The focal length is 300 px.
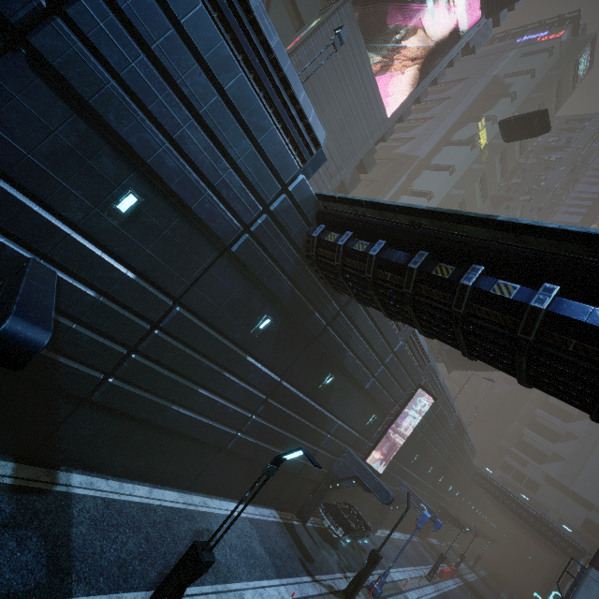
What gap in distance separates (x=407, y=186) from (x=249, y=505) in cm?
5024

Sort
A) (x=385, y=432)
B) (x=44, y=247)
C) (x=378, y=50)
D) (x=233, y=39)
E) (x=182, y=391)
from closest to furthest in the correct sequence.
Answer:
(x=44, y=247)
(x=233, y=39)
(x=182, y=391)
(x=385, y=432)
(x=378, y=50)

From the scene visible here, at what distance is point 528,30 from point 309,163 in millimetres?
80988

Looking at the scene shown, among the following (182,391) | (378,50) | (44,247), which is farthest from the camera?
(378,50)

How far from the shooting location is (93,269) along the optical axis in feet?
24.9

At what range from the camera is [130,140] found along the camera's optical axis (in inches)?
280

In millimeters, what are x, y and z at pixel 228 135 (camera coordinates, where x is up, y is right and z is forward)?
(4563, -1963, 8320)

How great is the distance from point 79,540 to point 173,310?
20.7ft

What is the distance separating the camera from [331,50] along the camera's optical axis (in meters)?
20.6

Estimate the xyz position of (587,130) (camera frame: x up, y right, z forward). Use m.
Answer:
(35.59, 60.63, 63.09)

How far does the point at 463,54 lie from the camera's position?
34.2 meters

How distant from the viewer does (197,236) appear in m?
9.01

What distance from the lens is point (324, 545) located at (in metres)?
17.3

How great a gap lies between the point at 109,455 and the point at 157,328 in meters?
4.65

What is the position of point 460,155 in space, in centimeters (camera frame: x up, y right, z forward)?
(2295, 2579, 4784)

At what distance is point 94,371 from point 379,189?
5415 centimetres

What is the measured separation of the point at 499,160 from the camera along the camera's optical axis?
1960 inches

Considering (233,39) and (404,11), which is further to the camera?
(404,11)

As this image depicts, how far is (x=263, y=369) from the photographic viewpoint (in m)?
12.2

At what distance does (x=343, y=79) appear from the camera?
21875 mm

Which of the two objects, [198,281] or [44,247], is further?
[198,281]

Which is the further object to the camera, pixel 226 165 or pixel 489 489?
pixel 489 489

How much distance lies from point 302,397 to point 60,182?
1193cm
